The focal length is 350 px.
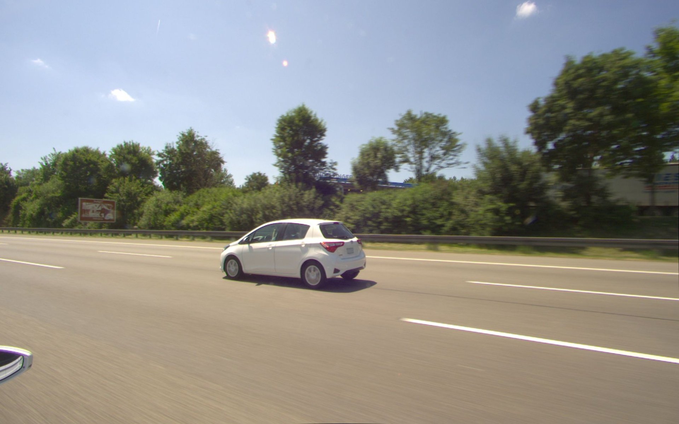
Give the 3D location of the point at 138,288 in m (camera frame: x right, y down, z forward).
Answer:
(-4.46, 1.49, 7.68)

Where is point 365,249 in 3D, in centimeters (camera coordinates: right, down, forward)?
(52, 60, 691)

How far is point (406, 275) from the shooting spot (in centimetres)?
940

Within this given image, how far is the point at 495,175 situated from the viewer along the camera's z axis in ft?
67.4

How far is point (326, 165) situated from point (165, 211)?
60.6ft

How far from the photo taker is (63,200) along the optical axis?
52905 millimetres

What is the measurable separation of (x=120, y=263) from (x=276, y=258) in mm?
7276

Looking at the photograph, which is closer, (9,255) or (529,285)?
(529,285)

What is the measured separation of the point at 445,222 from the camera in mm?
21494

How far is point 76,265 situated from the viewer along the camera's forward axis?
456 inches

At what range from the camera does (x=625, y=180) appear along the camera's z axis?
2545 cm

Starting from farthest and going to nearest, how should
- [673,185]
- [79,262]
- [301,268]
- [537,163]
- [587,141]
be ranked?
1. [673,185]
2. [537,163]
3. [587,141]
4. [79,262]
5. [301,268]

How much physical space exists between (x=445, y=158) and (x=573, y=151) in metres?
8.67

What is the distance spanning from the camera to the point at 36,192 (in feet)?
184

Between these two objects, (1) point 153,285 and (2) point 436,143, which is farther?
(2) point 436,143

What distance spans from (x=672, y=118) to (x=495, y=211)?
972 centimetres

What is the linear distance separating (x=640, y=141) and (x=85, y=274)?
29.3 m

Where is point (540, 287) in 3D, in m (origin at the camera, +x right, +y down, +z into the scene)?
(4.42, 1.45, 7.63)

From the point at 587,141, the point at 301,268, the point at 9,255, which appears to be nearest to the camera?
the point at 301,268

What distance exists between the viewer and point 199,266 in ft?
37.0

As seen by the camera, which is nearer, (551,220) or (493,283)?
(493,283)

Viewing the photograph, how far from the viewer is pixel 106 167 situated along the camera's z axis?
162 feet

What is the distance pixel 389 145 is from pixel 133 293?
22270 mm
